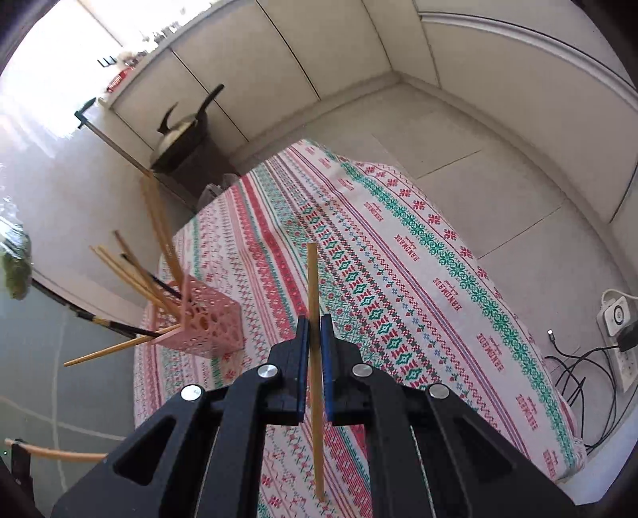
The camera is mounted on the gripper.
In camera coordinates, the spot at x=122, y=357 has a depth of 40.9 centimetres.
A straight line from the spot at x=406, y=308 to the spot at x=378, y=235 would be 9.5 centimetres long.
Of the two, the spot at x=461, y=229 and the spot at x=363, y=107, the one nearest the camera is the spot at x=461, y=229.
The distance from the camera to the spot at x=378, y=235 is 27.9 centimetres.
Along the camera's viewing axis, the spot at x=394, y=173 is 31.8 centimetres out.
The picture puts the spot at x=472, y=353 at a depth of 17.2 centimetres.
